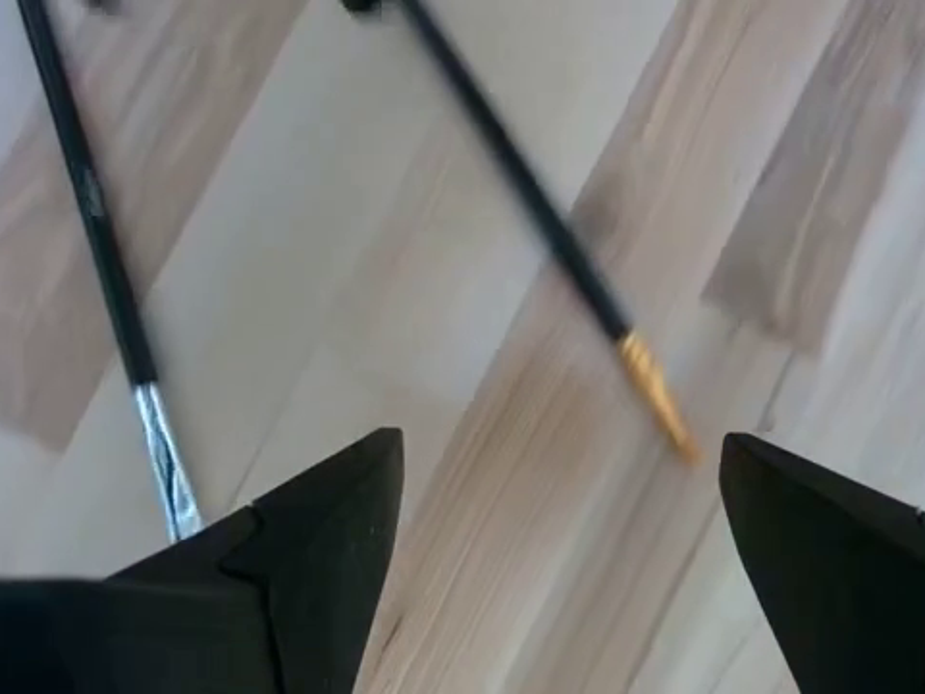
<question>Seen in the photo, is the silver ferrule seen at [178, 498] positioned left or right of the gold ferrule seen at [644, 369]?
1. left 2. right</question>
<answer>1.</answer>
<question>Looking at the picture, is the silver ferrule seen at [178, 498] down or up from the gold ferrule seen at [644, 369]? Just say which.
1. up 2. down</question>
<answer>2.</answer>
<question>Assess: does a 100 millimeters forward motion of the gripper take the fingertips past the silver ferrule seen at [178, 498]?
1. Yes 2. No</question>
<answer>1.</answer>
